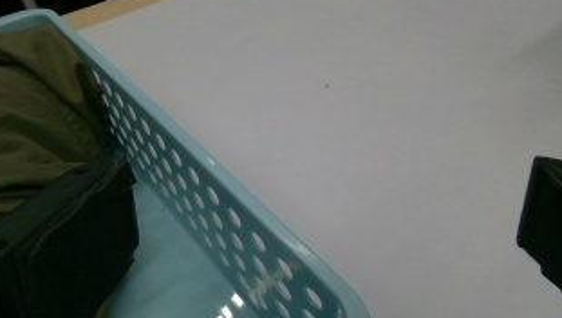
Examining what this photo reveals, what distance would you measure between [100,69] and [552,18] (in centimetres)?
42.0

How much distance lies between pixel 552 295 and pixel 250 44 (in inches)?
11.93

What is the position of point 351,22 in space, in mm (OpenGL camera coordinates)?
(71, 137, -393)

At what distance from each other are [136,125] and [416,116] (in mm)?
196

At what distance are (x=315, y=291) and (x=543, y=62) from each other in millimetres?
327

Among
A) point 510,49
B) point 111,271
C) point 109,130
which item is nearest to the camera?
point 111,271

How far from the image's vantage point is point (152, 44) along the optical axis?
1.249ft

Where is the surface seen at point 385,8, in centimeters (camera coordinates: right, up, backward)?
(11.2, 16.0, -41.3)

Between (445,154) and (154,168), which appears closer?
(154,168)

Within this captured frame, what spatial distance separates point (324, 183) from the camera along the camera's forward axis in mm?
252

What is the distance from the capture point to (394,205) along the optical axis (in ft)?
0.777

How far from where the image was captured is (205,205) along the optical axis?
0.578ft

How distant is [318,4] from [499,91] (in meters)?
0.209

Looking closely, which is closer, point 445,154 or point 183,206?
point 183,206

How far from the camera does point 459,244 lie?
0.708 feet

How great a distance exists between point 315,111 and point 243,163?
74 mm

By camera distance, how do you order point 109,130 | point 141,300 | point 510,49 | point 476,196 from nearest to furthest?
1. point 141,300
2. point 476,196
3. point 109,130
4. point 510,49

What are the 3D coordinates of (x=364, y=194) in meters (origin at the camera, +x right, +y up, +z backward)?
(0.052, -0.022, -0.244)

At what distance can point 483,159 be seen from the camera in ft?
0.849

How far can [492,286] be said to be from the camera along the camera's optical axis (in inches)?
7.79

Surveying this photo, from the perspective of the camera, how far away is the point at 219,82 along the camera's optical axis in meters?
0.332

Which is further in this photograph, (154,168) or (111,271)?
(154,168)

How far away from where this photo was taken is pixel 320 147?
0.274m
